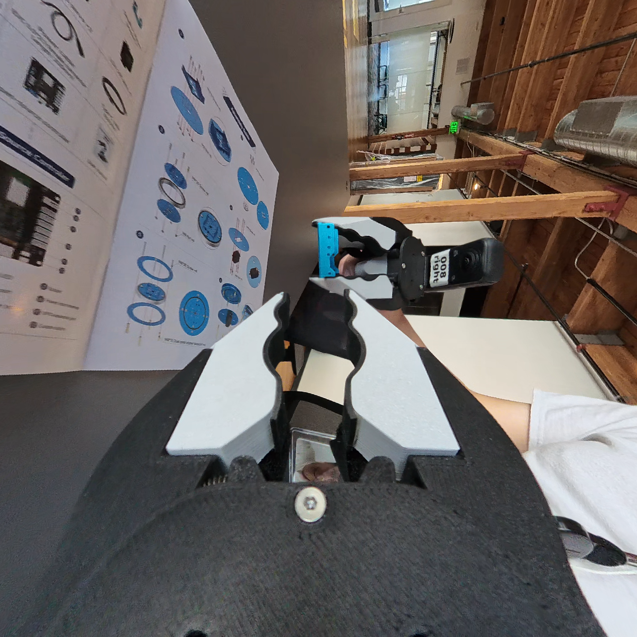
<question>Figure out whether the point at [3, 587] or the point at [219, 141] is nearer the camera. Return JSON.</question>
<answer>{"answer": "point at [3, 587]"}</answer>
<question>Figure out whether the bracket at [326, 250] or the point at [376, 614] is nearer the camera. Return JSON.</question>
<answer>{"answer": "point at [376, 614]"}</answer>
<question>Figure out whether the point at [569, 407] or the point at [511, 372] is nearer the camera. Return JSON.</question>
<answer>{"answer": "point at [569, 407]"}</answer>
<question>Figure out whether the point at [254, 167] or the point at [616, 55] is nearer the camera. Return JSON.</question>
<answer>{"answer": "point at [254, 167]"}</answer>
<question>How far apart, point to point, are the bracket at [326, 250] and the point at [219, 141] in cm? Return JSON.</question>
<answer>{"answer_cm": 16.4}</answer>
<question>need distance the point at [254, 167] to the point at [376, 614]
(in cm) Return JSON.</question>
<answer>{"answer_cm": 37.7}</answer>
